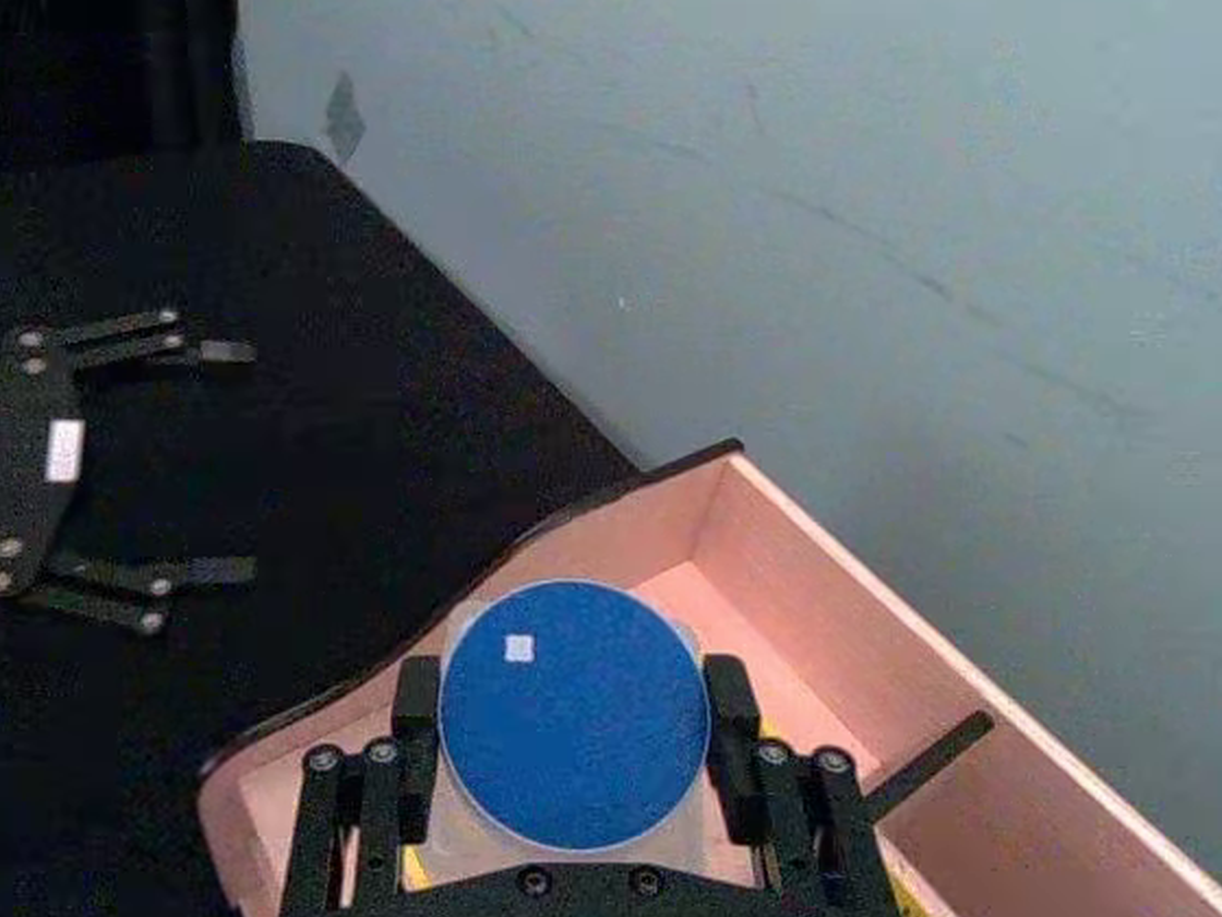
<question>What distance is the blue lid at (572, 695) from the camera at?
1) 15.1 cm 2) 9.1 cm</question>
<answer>1) 15.1 cm</answer>
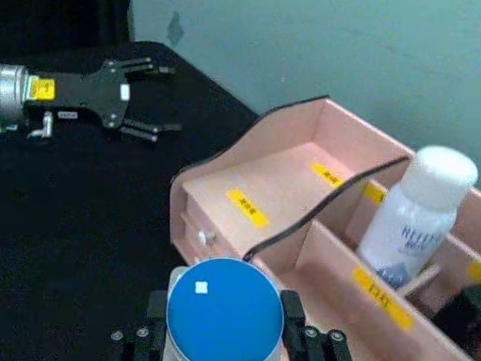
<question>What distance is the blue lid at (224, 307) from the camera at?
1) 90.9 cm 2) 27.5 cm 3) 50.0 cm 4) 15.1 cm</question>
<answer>4) 15.1 cm</answer>
